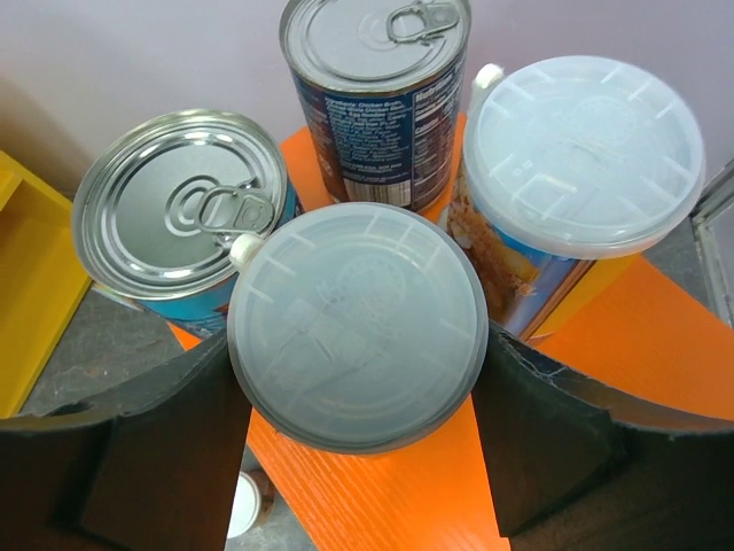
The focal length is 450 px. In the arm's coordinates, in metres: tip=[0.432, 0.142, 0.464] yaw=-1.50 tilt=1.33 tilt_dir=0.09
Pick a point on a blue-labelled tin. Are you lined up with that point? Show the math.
Blue-labelled tin: pixel (192, 180)
Going straight down, the gripper lands at: (361, 327)
Gap right in the picture ≈ -0.068 m
Gap up in the picture ≈ 0.063 m
Picture right, in the arm's axes = (cos(yaw), sin(yaw)) = (cos(-1.50), sin(-1.50)) = (0.071, -0.997)
Picture up, in the arm's axes = (-sin(yaw), cos(yaw)) = (0.997, 0.071)
Move = gap right × picture right + gap up × picture up = -0.068 × (0.071, -0.997) + 0.063 × (0.997, 0.071) = (0.058, 0.072) m
Goal = tip + move = (0.432, 0.142) + (0.058, 0.072) = (0.490, 0.214) m
Length of the move = √(0.058² + 0.072²) = 0.092 m
Lined up (within 0.02 m)? 0.092 ≥ 0.02, so no
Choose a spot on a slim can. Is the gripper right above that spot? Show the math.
Slim can: pixel (375, 66)
Going straight down, the gripper lands at: (361, 327)
Gap right in the picture ≈ 0.007 m
Gap up in the picture ≈ 0.114 m
Picture right, in the arm's axes = (cos(yaw), sin(yaw)) = (cos(-1.50), sin(-1.50)) = (0.071, -0.997)
Picture up, in the arm's axes = (-sin(yaw), cos(yaw)) = (0.997, 0.071)
Move = gap right × picture right + gap up × picture up = 0.007 × (0.071, -0.997) + 0.114 × (0.997, 0.071) = (0.114, 0.001) m
Goal = tip + move = (0.432, 0.142) + (0.114, 0.001) = (0.546, 0.143) m
Length of the move = √(0.114² + 0.001²) = 0.114 m
Lined up (within 0.02 m)? 0.114 ≥ 0.02, so no
